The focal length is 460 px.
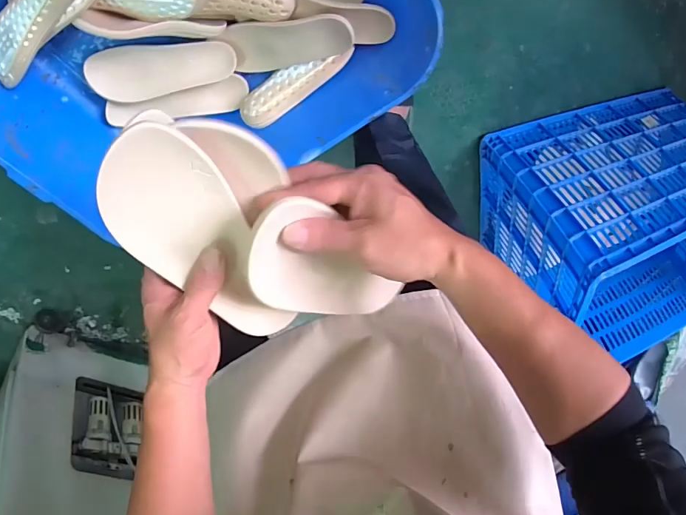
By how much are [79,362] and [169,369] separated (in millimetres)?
753

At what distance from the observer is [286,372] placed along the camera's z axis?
19.90 inches

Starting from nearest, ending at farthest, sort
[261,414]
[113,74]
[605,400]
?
[605,400] < [261,414] < [113,74]

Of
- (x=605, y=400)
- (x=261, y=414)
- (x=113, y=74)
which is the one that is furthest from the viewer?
(x=113, y=74)

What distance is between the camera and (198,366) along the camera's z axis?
356mm

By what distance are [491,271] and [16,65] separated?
61.5cm

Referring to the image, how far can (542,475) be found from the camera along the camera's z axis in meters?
0.408

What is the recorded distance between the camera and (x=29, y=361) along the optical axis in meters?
0.801

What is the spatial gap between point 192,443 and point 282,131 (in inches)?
18.55

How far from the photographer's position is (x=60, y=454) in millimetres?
680

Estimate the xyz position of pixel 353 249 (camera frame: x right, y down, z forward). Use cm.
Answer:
(0.7, -0.6, 32.0)

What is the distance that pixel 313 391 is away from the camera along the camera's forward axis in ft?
1.606

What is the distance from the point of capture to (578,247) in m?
0.688

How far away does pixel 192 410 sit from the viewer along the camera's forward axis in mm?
355

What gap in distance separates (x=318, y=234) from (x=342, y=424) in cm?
22.8

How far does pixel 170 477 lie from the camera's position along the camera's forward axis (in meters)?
0.323

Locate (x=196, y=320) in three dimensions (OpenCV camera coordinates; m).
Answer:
(-0.114, 0.049, 0.341)

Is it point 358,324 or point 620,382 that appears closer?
point 620,382

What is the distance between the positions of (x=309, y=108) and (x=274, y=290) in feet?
1.269

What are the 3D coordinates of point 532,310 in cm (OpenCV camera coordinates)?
(14.4, 3.6, 32.1)

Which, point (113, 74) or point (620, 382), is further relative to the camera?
point (113, 74)

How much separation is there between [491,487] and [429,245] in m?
0.276
